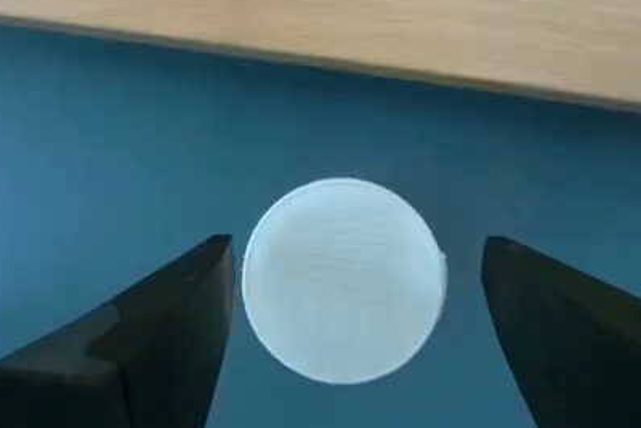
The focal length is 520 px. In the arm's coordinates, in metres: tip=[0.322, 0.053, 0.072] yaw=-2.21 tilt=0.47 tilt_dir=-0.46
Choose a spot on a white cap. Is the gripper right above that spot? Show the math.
White cap: pixel (343, 271)
Spot straight below the gripper: (361, 255)
Offset right in the picture ≈ -0.004 m
Offset up in the picture ≈ -0.003 m
Picture right, in the arm's axes = (cos(yaw), sin(yaw)) = (cos(-2.21), sin(-2.21)) = (-0.597, -0.803)
Picture up, in the arm's axes = (-sin(yaw), cos(yaw)) = (0.803, -0.597)
Move = offset right × picture right + offset up × picture up = -0.004 × (-0.597, -0.803) + (-0.003) × (0.803, -0.597) = (0.000, 0.005) m
New position = tip + move = (0.322, 0.053) + (0.000, 0.005) = (0.322, 0.058) m
Distance to move = √(0.000² + 0.005²) = 0.005 m
Lined up (within 0.02 m)? 0.005 < 0.02, so yes
